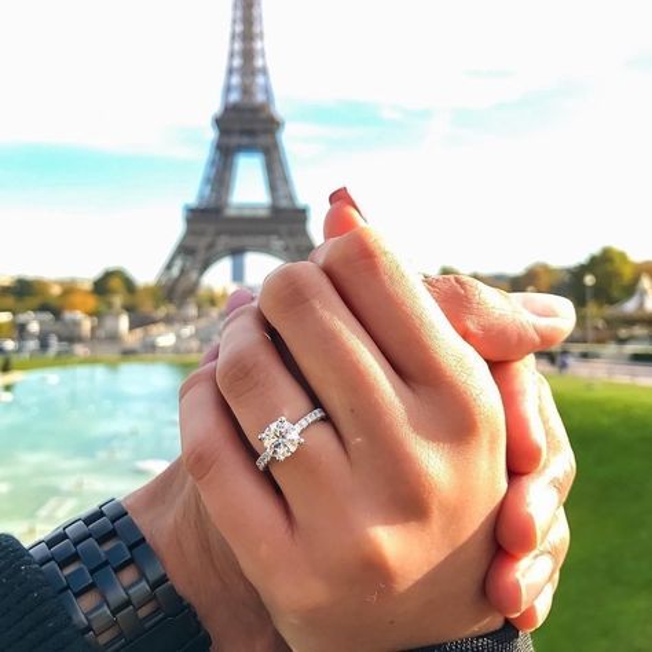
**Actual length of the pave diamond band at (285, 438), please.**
1.9 cm.

